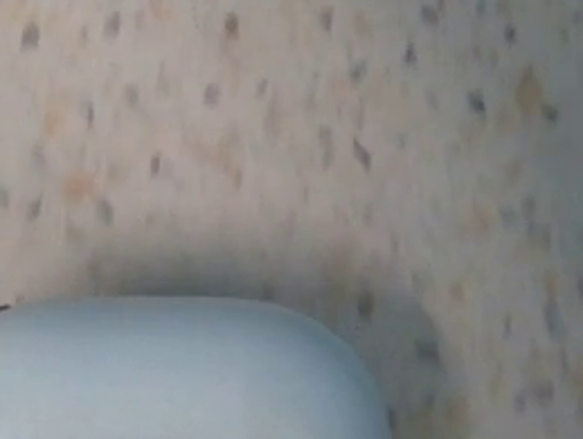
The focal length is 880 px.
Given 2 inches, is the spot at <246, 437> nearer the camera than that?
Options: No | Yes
No
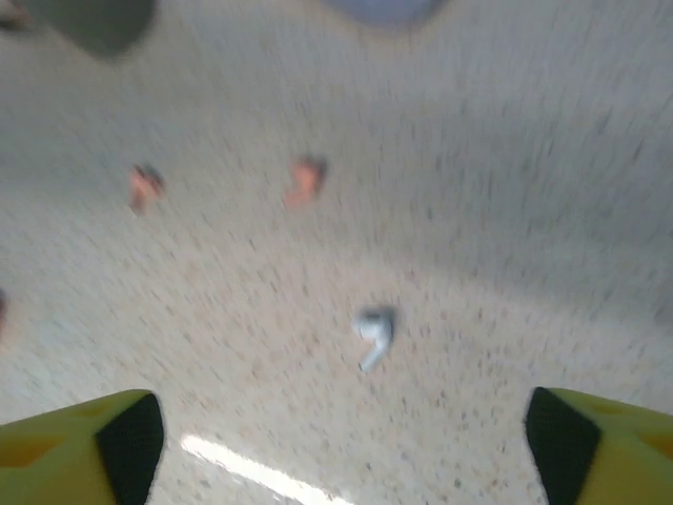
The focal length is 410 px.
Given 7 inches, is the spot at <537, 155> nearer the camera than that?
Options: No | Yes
No
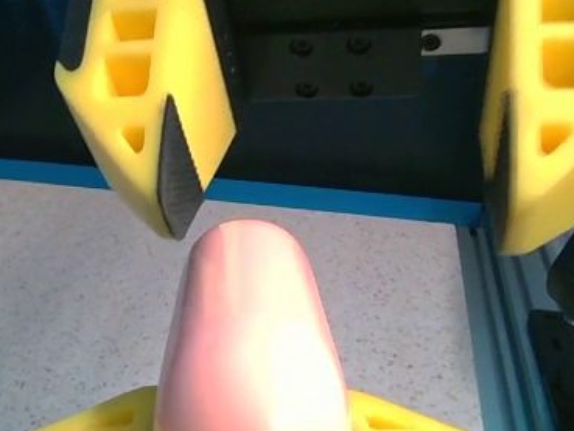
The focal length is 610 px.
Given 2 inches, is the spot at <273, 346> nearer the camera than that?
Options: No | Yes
No
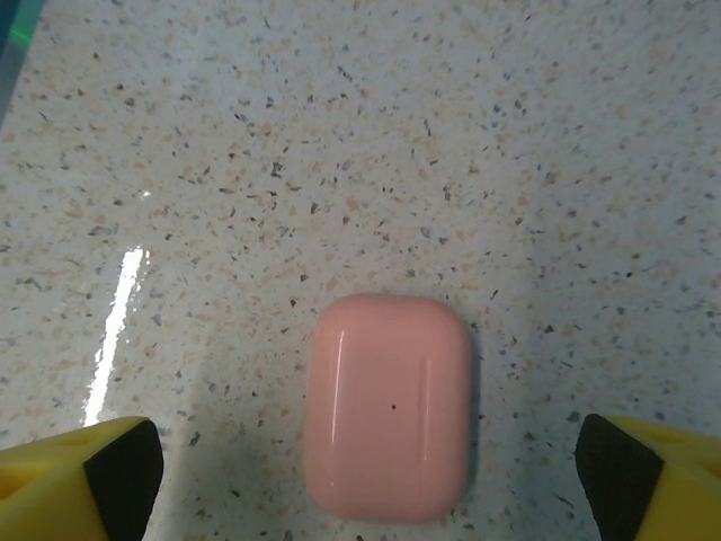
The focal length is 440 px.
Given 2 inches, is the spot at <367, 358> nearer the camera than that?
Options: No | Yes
No
